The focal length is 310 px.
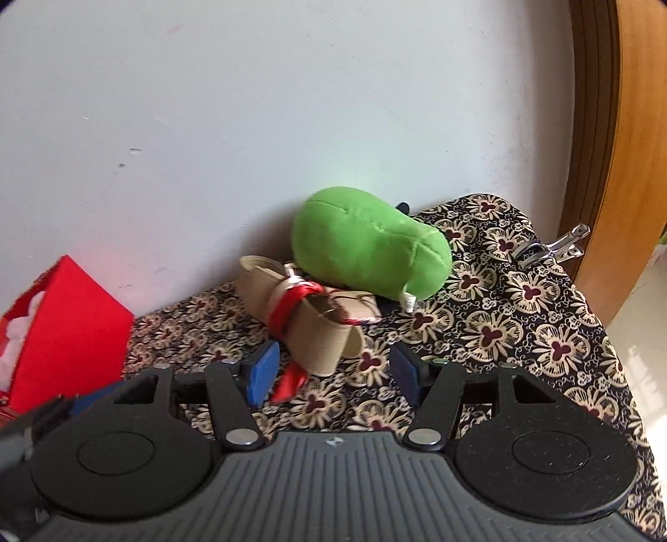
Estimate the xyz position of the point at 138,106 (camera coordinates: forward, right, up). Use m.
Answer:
(0.185, -0.156, 0.140)

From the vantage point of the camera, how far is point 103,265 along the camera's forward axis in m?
0.283

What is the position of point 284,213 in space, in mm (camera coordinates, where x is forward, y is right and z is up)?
(285, -44, 62)

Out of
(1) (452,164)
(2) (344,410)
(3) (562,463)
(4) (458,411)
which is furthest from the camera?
(1) (452,164)

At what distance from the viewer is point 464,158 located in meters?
0.270

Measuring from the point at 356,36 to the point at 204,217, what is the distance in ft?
0.682

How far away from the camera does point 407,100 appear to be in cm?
22.5

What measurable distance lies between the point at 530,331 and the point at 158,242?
1.086 ft

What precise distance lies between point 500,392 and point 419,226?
0.139 meters

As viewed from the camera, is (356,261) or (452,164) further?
(452,164)

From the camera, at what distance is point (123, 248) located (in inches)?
10.80

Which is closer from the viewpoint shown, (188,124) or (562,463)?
(562,463)

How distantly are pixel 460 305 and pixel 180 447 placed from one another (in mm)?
188

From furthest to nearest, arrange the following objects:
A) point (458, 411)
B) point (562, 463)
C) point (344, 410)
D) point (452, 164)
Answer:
1. point (452, 164)
2. point (344, 410)
3. point (458, 411)
4. point (562, 463)

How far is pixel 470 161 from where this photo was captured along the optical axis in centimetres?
27.3

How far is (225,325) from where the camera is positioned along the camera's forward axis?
0.848 feet

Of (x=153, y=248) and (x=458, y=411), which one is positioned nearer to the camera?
(x=458, y=411)

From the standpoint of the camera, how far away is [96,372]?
9.96 inches

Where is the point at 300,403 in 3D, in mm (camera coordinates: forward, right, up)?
(194, -20, -83)

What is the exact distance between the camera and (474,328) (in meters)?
0.181

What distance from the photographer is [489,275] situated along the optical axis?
200 mm

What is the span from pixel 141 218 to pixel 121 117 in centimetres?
10.3

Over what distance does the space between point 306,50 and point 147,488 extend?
0.836 feet
